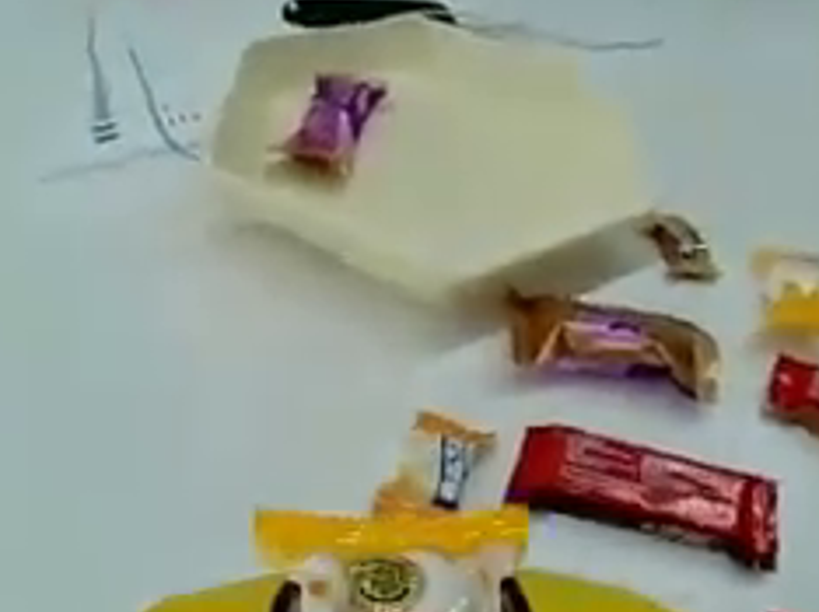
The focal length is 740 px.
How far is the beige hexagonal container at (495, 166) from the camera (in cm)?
33.2
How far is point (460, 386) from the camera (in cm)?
26.1
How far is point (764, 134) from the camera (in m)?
0.45
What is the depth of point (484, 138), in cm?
38.0
